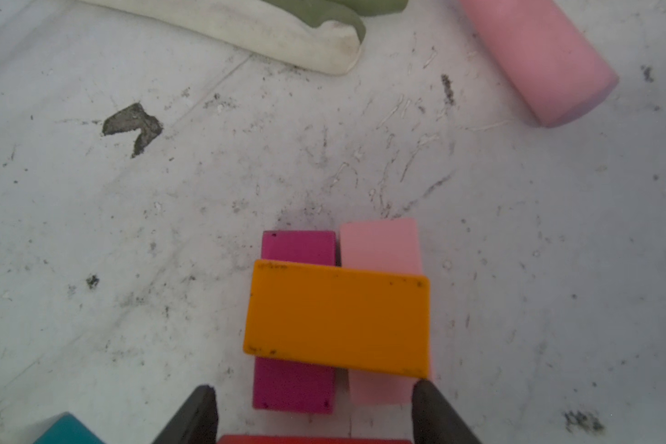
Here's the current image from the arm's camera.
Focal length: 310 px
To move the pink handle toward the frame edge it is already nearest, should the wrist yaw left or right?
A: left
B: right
A

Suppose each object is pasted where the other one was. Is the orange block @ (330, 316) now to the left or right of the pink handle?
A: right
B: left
A

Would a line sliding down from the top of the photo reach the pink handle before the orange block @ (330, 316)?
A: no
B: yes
B

